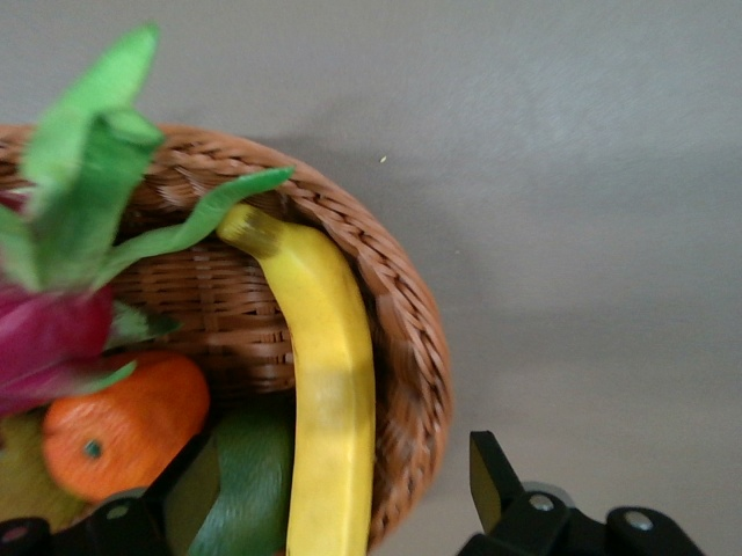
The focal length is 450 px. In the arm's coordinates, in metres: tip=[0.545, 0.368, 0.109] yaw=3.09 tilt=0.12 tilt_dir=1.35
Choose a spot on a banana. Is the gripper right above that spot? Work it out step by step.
Banana: at (329, 382)
Where the gripper would land: (351, 383)
Gap right in the picture ≈ -0.010 m
Gap up in the picture ≈ 0.000 m
Picture right, in the arm's axes = (cos(yaw), sin(yaw)) = (cos(3.09), sin(3.09)) = (-0.999, 0.052)
Picture up, in the arm's axes = (-sin(yaw), cos(yaw)) = (-0.052, -0.999)
Move = gap right × picture right + gap up × picture up = -0.010 × (-0.999, 0.052) + 0.000 × (-0.052, -0.999) = (0.010, -0.001) m
Goal = tip + move = (0.545, 0.368) + (0.010, -0.001) = (0.555, 0.367) m
Distance to move = √(0.010² + (-0.001)²) = 0.010 m
Lined up (within 0.02 m)? 0.010 < 0.02, so yes
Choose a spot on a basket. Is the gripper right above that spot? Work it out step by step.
Basket: at (407, 337)
Where the gripper would land: (351, 383)
Gap right in the picture ≈ 0.026 m
Gap up in the picture ≈ 0.022 m
Picture right, in the arm's axes = (cos(yaw), sin(yaw)) = (cos(3.09), sin(3.09)) = (-0.999, 0.052)
Picture up, in the arm's axes = (-sin(yaw), cos(yaw)) = (-0.052, -0.999)
Move = gap right × picture right + gap up × picture up = 0.026 × (-0.999, 0.052) + 0.022 × (-0.052, -0.999) = (-0.027, -0.021) m
Goal = tip + move = (0.545, 0.368) + (-0.027, -0.021) = (0.518, 0.347) m
Distance to move = √((-0.027)² + (-0.021)²) = 0.034 m
Lined up (within 0.02 m)? 0.034 ≥ 0.02, so no
